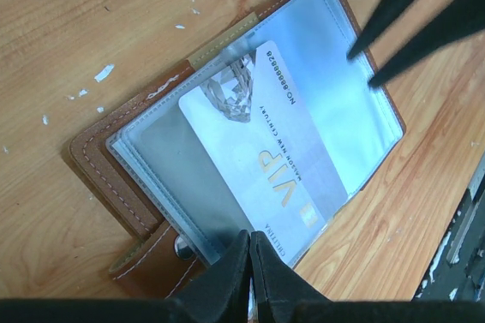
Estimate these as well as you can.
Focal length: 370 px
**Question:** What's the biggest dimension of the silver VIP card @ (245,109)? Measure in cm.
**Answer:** 8.5 centimetres

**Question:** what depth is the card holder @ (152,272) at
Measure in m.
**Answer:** 0.128 metres

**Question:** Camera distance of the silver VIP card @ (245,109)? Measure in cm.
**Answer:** 15.1 centimetres

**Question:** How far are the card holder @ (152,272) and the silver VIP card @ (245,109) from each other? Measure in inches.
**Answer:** 2.9 inches

